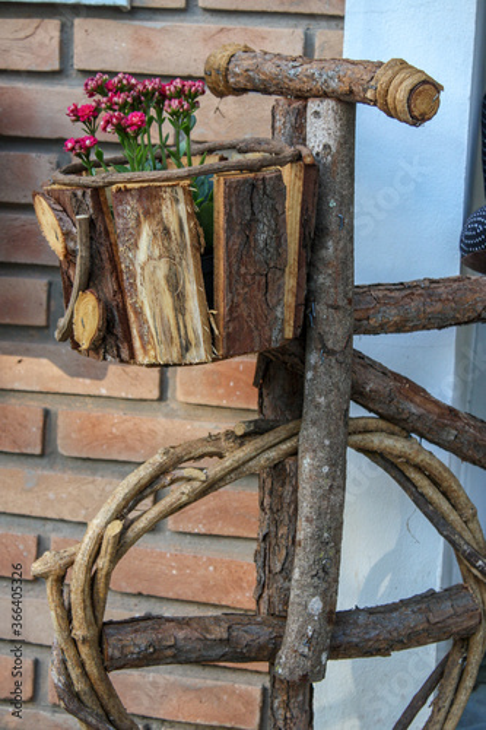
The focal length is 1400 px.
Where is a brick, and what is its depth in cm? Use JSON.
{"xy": [168, 44], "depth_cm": 163.8}
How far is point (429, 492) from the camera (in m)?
1.456
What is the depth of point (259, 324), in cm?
127.9
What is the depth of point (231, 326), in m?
1.258
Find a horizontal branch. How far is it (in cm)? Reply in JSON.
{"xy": [269, 632], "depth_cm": 142.2}
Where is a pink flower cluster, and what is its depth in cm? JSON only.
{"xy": [136, 117], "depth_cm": 126.5}
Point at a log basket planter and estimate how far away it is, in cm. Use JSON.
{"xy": [165, 250], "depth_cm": 122.6}
